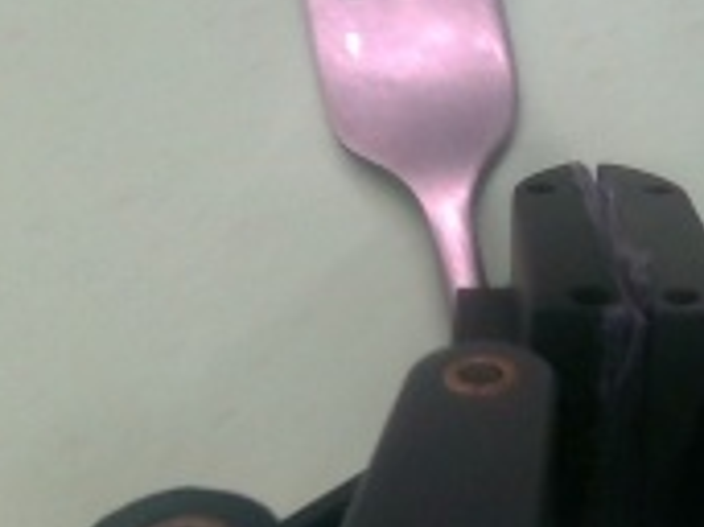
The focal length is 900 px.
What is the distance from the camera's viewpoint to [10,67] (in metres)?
0.12

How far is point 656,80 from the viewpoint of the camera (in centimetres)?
11.7

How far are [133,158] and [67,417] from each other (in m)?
0.03

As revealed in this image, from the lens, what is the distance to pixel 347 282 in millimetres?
115

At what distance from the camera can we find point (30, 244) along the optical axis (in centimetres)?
11.9

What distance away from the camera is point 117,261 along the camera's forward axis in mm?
118

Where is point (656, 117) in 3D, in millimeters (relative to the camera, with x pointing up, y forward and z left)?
(20, 116, -41)

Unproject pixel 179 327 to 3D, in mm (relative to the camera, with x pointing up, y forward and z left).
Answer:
(-8, 115, 20)

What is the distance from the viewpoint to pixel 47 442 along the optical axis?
0.11 meters

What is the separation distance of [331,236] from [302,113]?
0.02 meters

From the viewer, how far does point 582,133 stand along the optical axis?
0.12 metres

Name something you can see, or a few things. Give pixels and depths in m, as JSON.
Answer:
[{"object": "metal fork", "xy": [405, 22], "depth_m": 0.120}]

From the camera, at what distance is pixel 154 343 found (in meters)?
0.12

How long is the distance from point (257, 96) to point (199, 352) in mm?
33
